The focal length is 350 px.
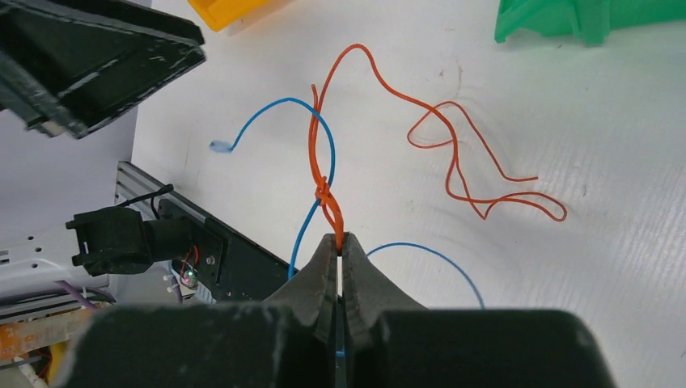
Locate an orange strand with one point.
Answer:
[322,193]

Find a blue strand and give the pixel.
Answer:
[284,99]

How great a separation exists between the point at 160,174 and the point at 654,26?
0.65m

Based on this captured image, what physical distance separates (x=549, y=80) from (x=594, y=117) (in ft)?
0.13

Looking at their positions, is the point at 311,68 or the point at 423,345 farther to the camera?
the point at 311,68

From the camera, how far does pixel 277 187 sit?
0.42m

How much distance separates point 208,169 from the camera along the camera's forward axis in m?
0.52

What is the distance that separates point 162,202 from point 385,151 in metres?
0.44

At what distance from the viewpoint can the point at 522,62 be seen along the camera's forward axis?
256 mm

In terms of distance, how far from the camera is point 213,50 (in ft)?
1.65

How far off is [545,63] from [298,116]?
248mm

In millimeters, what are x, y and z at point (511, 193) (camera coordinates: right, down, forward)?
(127, -3, 262)

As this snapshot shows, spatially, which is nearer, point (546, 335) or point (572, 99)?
point (546, 335)

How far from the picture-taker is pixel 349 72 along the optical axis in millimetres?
353

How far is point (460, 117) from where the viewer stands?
0.28m

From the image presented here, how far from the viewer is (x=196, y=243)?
526 mm

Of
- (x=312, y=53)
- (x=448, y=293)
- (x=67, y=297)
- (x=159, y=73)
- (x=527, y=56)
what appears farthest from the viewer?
(x=67, y=297)

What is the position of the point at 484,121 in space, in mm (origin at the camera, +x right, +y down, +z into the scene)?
(111, -59, 273)

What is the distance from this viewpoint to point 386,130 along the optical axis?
32.8 cm
